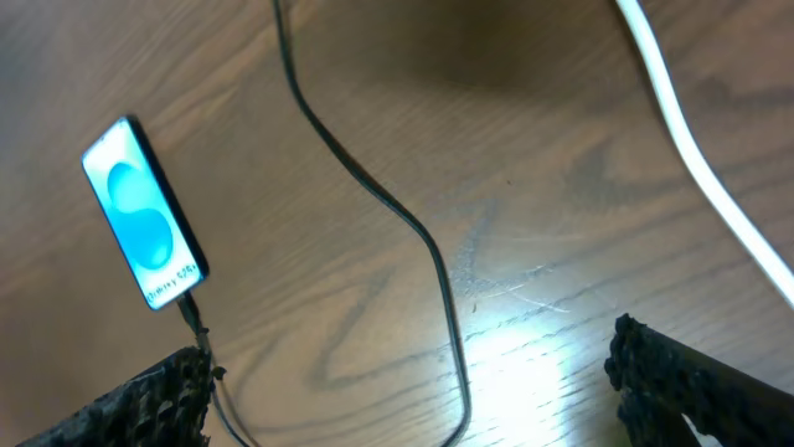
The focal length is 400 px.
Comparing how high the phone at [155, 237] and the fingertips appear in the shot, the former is higher.
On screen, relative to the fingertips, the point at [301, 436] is lower.
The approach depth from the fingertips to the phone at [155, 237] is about 23.0cm.
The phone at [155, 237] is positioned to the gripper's left.
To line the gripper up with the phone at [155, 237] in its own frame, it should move 20.3cm to the left and 8.2cm down.
